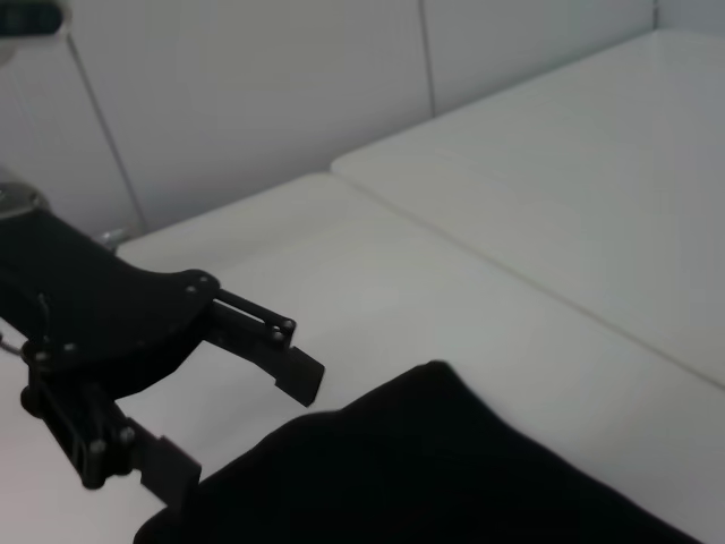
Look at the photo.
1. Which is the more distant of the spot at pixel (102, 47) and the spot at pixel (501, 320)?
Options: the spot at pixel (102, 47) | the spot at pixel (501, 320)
the spot at pixel (102, 47)
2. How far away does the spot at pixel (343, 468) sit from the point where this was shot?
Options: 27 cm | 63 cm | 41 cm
41 cm
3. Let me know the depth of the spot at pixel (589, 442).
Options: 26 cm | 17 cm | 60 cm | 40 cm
40 cm
